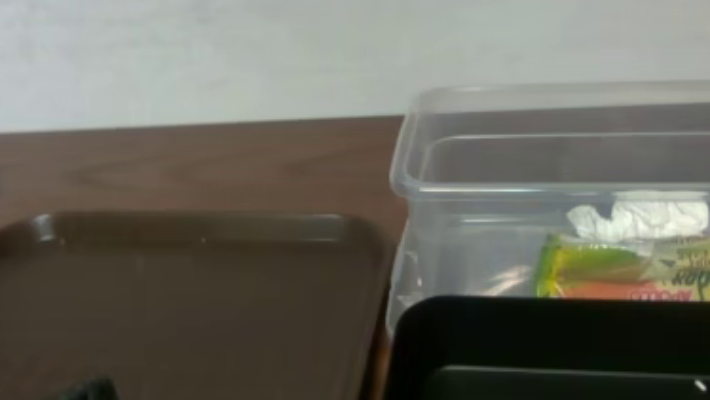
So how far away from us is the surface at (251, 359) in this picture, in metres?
0.345
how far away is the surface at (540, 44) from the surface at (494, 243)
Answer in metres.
0.303
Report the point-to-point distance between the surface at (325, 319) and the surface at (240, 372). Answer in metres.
0.057
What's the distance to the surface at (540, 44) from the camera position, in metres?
0.559
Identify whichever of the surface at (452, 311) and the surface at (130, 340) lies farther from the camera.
surface at (130, 340)
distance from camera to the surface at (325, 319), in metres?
0.365
